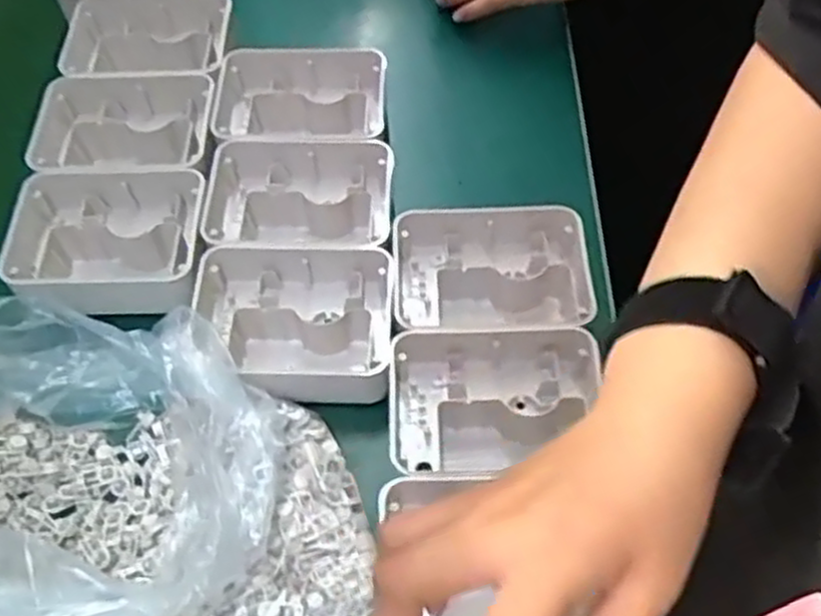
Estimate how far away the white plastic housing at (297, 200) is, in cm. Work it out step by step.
Endpoints: (205, 195), (390, 197)
Physical size ~ 13.3 cm
Size in the image = sqrt((390 - 205)**2 + (197 - 195)**2) = 185 px
Focal length ~ 770 px
Depth = focal length * physical size / size in the image = 770 * 13.3 / 185 = 55.4 cm
